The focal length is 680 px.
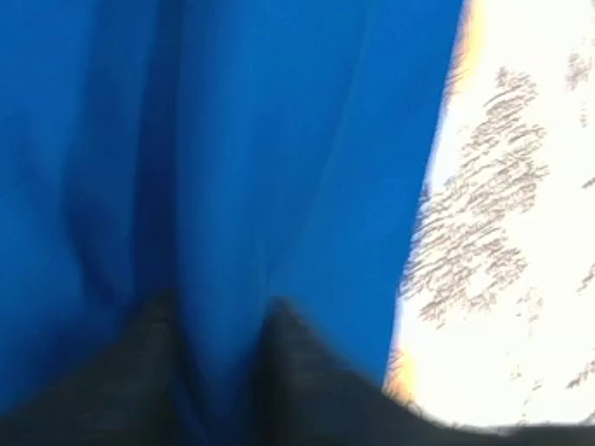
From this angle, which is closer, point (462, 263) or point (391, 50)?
point (391, 50)

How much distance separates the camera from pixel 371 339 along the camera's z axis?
170mm

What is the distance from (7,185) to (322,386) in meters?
0.076

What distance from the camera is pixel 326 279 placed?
0.155 m

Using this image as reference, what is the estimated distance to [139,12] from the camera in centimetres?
13.8

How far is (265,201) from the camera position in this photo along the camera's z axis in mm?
136

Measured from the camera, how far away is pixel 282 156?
13.8 cm

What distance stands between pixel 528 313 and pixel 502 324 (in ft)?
0.042

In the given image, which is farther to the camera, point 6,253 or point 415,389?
point 415,389

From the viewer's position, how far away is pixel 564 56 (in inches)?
8.97

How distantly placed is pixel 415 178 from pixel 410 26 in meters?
0.037

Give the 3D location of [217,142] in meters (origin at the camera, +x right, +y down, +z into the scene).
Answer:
(-0.015, -0.015, 0.129)

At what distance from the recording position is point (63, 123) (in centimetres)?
13.3

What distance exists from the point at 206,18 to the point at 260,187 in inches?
1.36

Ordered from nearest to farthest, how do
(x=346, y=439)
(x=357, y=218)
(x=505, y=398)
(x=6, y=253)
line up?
1. (x=346, y=439)
2. (x=6, y=253)
3. (x=357, y=218)
4. (x=505, y=398)

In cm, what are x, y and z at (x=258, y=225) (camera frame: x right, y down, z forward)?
(-0.8, 0.1, 13.4)

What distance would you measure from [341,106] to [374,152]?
0.70 inches

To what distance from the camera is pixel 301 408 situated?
0.284 ft

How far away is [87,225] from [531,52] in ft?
0.500

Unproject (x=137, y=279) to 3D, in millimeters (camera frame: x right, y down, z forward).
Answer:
(-33, 12, 139)

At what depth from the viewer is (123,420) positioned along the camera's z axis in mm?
78

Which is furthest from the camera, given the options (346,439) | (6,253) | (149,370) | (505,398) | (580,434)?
(505,398)

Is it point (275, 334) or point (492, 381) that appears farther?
point (492, 381)
